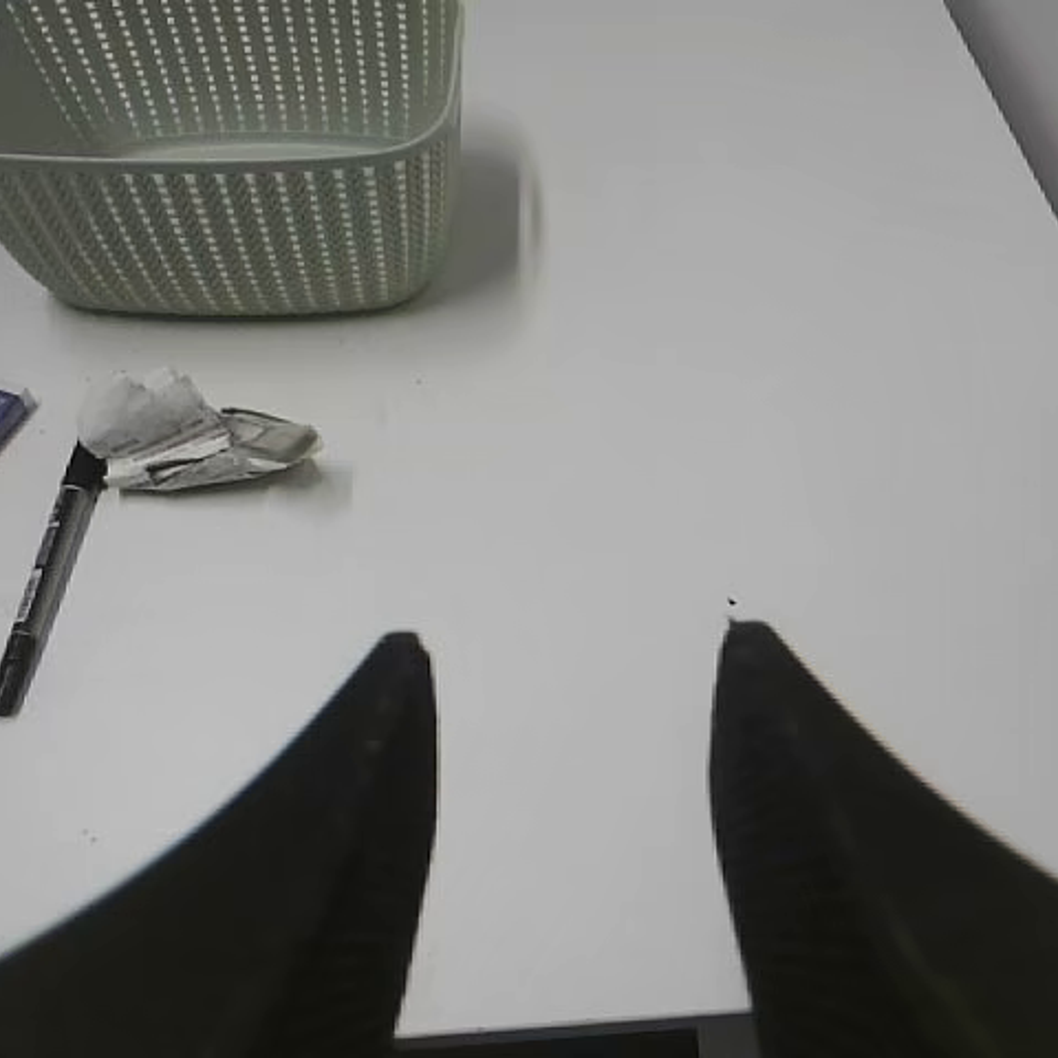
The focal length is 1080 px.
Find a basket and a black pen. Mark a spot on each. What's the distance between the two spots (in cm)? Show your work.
Basket: at (206, 199), depth ~ 40.5 cm
Black pen: at (84, 479), depth ~ 40.7 cm
Offset in the image plane ~ 11.4 cm
Depth offset = 40.7 - 40.5 = 0.2 cm
Total distance = sqrt(offset in the image plane**2 + depth offset**2) = sqrt(11.4**2 + 0.2**2) = 11.4 cm
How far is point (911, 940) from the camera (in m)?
0.066
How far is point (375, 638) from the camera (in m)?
0.373
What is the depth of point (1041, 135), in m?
0.572
